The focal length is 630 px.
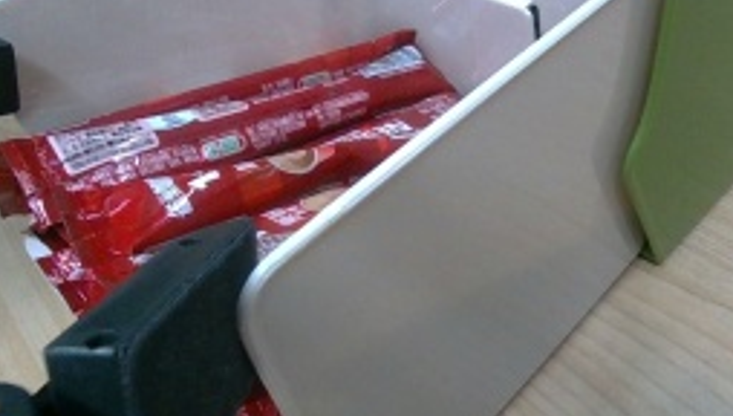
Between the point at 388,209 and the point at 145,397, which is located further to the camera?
the point at 388,209

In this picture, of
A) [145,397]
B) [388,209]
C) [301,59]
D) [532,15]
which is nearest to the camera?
[145,397]

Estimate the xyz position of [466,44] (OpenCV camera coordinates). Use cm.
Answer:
(3.5, -5.7, 21.7)

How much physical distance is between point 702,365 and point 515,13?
12.1 centimetres

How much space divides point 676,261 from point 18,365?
0.767 ft

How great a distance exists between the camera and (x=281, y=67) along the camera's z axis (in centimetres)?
22.2

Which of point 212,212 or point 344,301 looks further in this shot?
point 212,212

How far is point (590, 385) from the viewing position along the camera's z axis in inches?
7.06

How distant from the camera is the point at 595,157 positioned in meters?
0.141

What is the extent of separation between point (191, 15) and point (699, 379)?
0.189 metres

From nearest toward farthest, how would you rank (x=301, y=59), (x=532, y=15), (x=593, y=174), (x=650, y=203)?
1. (x=593, y=174)
2. (x=650, y=203)
3. (x=532, y=15)
4. (x=301, y=59)

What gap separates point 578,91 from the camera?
111 millimetres

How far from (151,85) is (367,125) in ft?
0.222

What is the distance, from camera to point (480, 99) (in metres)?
0.090

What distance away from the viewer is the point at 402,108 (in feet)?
0.731

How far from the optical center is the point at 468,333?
0.131 metres

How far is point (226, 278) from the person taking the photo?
0.079 meters

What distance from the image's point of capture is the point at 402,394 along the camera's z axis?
0.120 m

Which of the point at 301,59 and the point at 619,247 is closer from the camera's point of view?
the point at 619,247

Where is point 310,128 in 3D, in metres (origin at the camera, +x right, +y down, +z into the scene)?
(-0.017, -0.025, 0.202)

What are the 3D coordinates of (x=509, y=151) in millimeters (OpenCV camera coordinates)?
(23, -9, 100)

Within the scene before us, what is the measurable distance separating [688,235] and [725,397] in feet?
0.204

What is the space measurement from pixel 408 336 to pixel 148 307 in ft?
0.162
